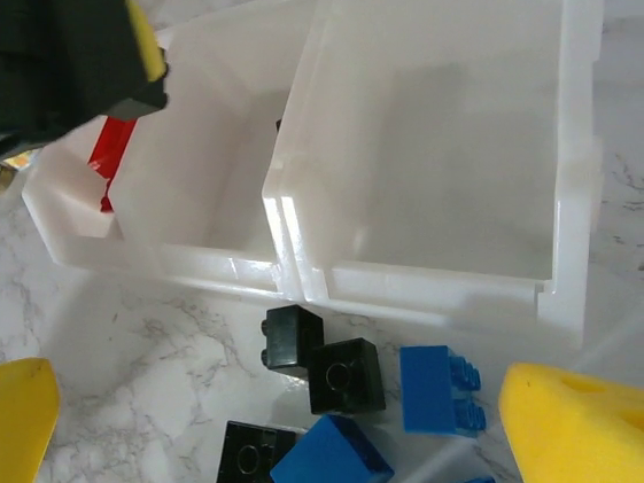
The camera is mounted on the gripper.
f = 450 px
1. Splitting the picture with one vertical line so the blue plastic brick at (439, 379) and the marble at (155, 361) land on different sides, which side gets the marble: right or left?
Left
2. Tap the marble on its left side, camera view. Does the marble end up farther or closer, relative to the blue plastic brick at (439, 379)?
Closer
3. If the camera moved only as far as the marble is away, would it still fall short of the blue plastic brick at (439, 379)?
No
